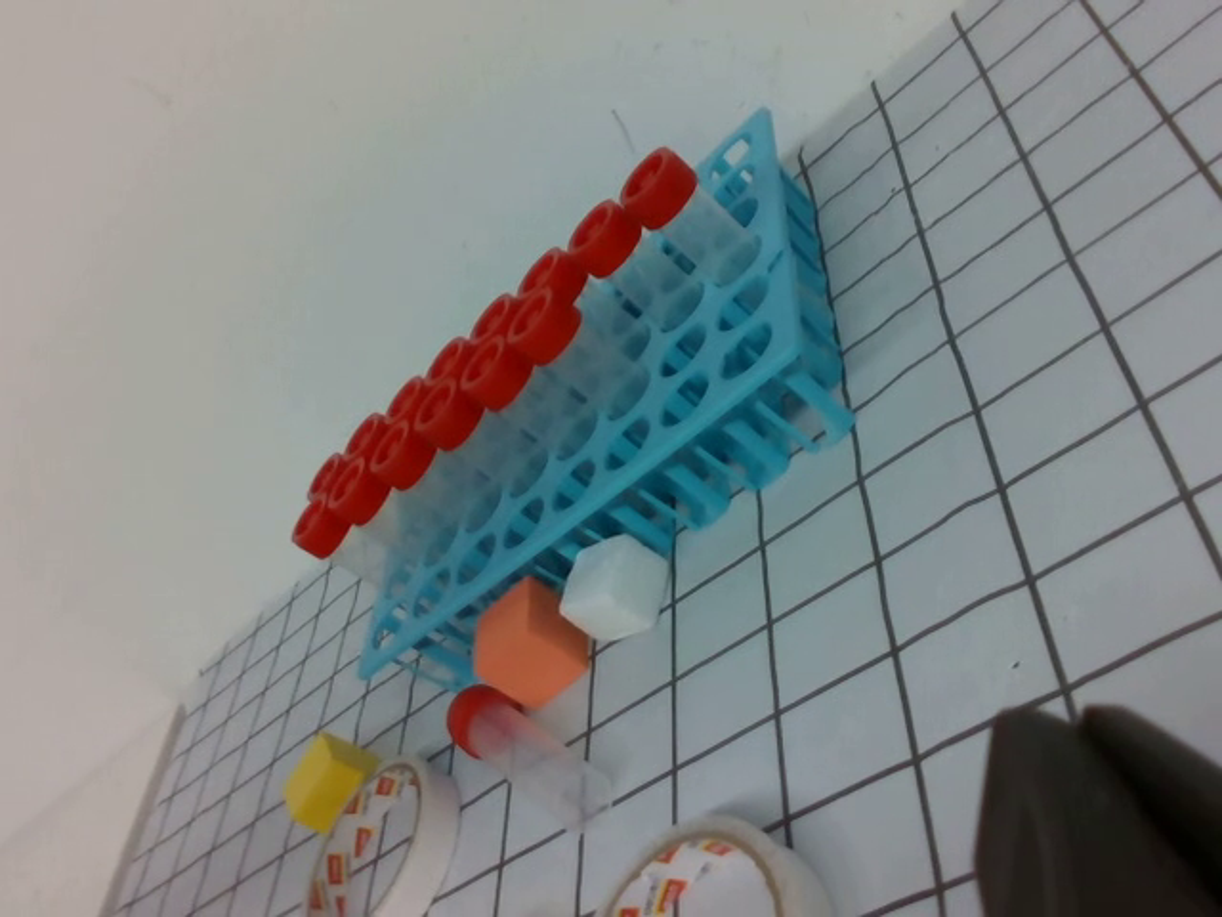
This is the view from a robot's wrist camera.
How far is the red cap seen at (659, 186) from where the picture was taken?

approx. 17.0 in

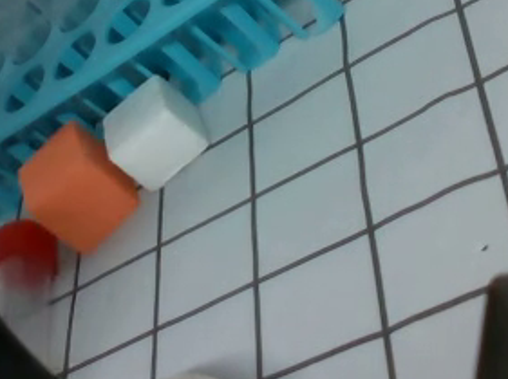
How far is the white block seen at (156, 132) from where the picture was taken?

approx. 16.5 in

